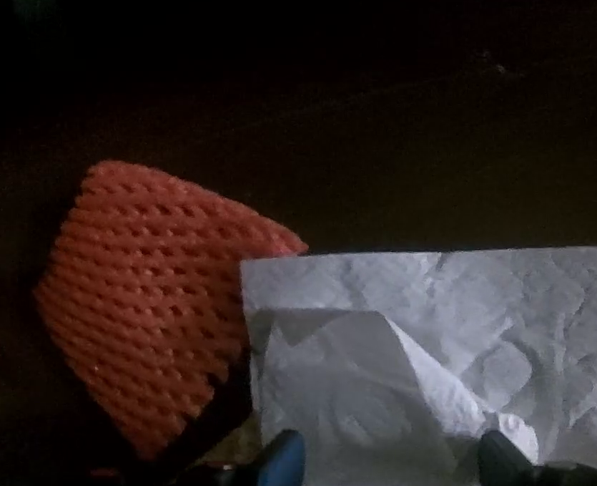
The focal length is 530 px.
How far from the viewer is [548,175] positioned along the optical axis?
14.7 centimetres

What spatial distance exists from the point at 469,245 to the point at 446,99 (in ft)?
0.150

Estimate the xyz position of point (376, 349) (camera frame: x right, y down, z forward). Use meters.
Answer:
(0.018, 0.025, 0.121)

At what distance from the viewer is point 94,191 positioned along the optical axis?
0.545ft

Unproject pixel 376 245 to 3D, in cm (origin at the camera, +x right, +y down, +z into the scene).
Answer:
(2.3, 0.1, 15.8)

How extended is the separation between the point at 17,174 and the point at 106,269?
8.5cm

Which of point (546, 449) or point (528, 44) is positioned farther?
point (528, 44)

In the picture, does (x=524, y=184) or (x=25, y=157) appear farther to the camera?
(x=25, y=157)

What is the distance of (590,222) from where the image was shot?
0.143 meters

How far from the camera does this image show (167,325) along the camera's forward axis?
0.534ft

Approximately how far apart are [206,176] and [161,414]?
0.080 metres

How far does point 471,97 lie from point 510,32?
0.088 feet

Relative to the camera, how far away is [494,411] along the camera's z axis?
0.117 m

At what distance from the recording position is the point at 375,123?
16.1 centimetres

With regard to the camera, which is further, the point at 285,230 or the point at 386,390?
the point at 285,230

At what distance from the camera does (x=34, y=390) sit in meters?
0.221

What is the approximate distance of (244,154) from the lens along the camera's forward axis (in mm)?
174
